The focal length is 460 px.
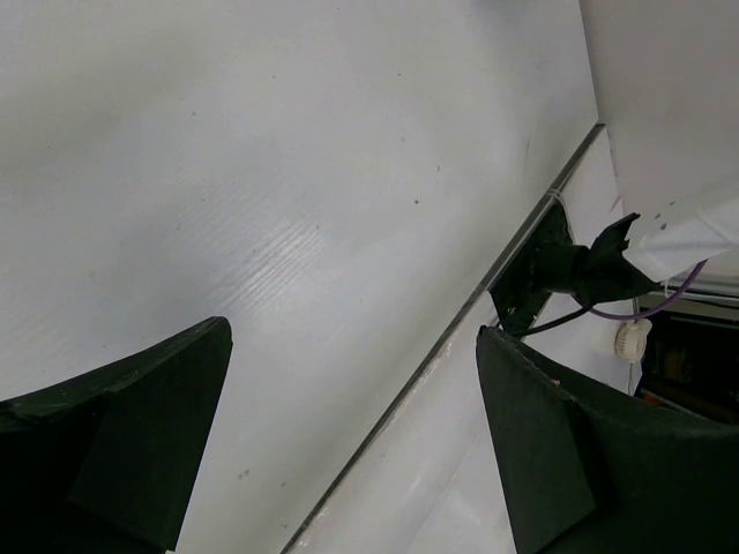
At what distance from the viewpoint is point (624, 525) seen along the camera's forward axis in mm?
64

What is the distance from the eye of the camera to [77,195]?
0.24 metres

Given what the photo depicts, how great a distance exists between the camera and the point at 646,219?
0.47m

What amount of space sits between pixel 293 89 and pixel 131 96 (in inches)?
4.46

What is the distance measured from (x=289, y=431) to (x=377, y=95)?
0.939 feet

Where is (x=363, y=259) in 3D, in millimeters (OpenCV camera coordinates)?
(-6, -19, 393)

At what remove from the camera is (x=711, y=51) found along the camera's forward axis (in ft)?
1.90

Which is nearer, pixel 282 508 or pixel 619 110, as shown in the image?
pixel 282 508

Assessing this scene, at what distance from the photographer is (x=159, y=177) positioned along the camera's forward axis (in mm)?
271

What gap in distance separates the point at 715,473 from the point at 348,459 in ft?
1.28

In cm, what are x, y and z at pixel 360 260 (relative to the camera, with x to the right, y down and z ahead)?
(-0.8, -1.8, 39.1)

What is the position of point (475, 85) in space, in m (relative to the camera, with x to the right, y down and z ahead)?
(0.111, -0.206, 0.476)

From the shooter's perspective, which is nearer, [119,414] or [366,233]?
[119,414]

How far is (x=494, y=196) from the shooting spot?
0.53 meters

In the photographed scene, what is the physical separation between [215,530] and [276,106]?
0.31 meters

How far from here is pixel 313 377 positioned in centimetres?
36.9

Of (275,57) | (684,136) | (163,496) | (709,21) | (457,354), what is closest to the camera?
(163,496)

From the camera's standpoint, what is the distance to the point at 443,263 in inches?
18.58

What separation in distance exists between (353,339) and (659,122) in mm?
596

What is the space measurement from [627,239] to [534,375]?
444mm

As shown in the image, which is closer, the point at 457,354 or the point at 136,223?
the point at 136,223

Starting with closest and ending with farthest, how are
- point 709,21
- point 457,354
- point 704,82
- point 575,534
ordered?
point 575,534
point 457,354
point 709,21
point 704,82

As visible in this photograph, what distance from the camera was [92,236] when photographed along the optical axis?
250 mm
